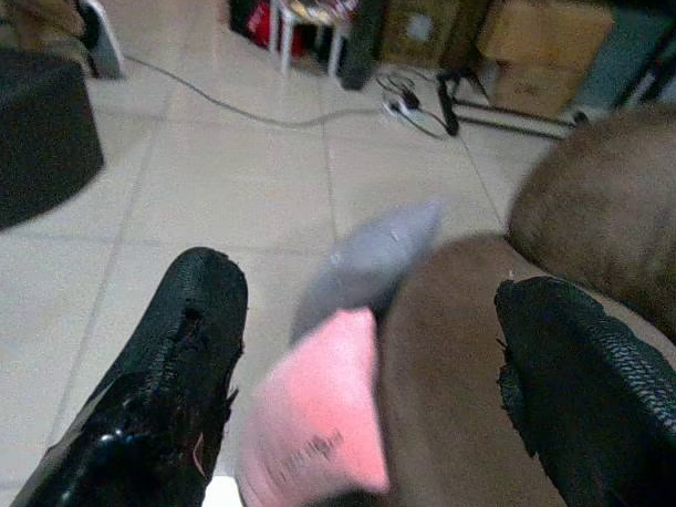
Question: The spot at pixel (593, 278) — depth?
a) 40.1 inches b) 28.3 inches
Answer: b)

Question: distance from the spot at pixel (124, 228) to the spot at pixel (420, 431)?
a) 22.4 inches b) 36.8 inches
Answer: b)

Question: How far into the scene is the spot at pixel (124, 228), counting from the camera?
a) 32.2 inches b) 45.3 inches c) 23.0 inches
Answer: b)

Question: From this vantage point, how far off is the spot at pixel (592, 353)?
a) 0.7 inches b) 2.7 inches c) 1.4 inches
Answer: b)

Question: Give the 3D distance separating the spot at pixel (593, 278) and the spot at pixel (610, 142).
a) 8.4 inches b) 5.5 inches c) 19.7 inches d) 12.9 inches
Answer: a)

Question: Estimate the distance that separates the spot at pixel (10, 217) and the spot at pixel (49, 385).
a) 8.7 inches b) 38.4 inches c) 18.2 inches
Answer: c)

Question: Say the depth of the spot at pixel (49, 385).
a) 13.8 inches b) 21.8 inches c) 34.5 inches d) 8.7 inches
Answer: c)

